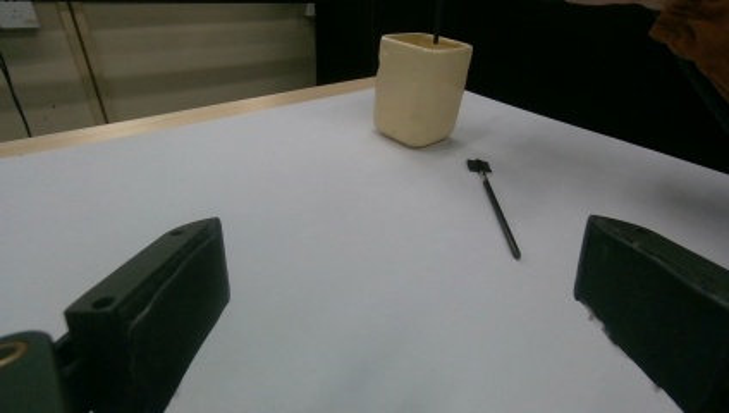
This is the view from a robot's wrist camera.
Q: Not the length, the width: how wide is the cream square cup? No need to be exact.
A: Around 10 centimeters across.
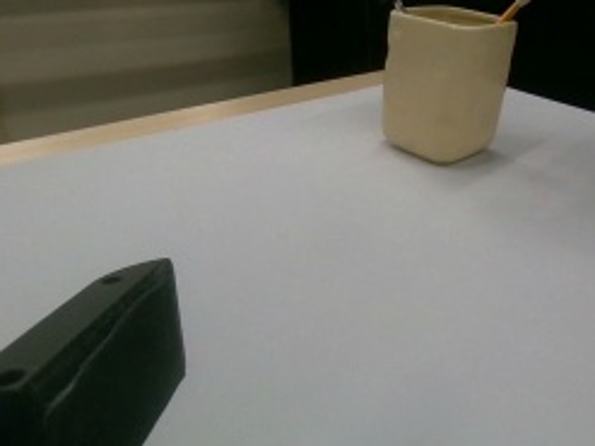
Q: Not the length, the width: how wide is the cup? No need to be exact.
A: Around 10 centimeters across.
